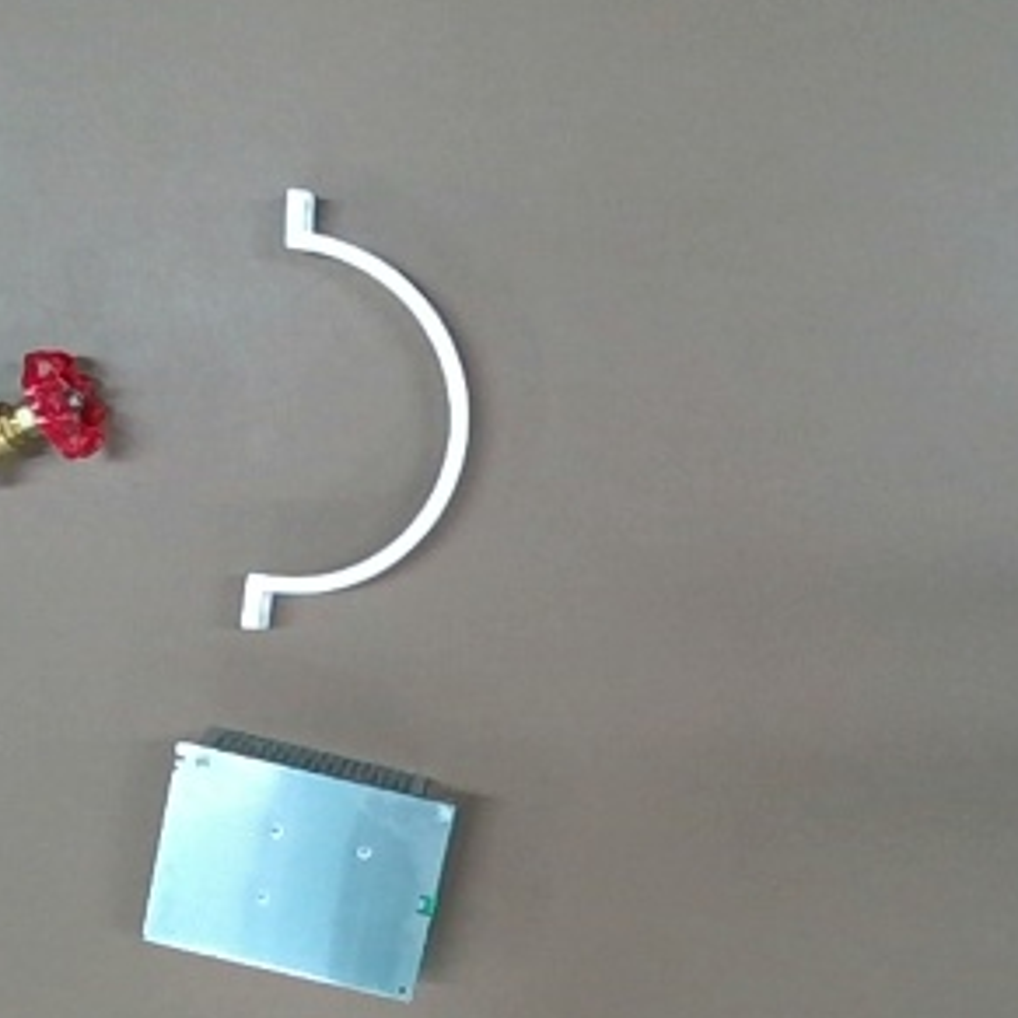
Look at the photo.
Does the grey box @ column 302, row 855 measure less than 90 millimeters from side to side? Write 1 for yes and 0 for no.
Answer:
0
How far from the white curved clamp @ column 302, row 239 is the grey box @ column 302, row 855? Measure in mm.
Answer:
277 millimeters
